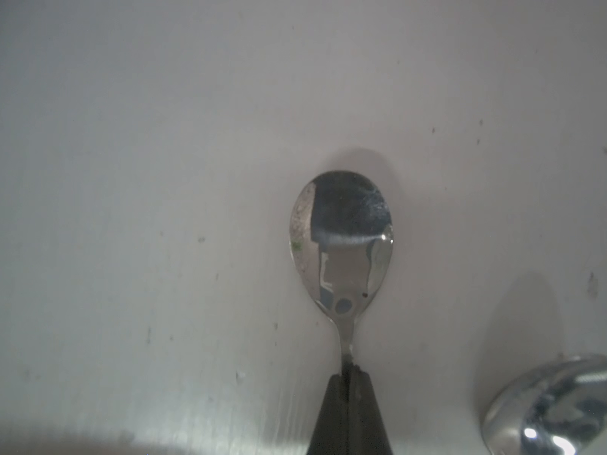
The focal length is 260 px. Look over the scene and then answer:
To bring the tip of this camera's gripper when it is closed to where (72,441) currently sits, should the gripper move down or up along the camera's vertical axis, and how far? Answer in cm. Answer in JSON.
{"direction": "down", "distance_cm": 1.8}

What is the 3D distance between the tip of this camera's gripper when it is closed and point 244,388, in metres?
0.036

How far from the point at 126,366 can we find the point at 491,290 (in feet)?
0.461

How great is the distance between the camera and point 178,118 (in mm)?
102

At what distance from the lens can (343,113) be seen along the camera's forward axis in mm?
99

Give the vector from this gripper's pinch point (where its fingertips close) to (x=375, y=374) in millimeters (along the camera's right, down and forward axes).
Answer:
(14, 0, 3)

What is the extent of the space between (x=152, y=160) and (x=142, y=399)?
0.268 ft

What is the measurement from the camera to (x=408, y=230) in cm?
9.6

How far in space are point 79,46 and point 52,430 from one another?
130 mm

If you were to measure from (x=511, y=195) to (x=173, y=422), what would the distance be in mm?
153

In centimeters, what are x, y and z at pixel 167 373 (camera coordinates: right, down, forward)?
(-5.0, 5.0, 9.7)

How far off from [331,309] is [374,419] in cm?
3.3

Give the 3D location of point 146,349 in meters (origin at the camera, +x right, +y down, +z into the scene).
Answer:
(-0.057, 0.042, 0.098)

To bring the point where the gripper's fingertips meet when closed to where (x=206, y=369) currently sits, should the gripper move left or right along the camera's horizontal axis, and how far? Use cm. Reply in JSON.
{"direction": "left", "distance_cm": 5.0}

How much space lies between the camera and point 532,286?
9.2cm

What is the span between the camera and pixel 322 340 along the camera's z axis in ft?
0.316

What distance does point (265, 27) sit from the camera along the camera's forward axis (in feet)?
0.335

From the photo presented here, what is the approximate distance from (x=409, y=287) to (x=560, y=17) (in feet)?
0.395

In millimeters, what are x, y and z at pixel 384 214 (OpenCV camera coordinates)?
(30, -4, 89)

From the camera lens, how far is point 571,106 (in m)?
0.095

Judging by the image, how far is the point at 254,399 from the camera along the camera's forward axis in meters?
0.097

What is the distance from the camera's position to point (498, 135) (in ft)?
0.315
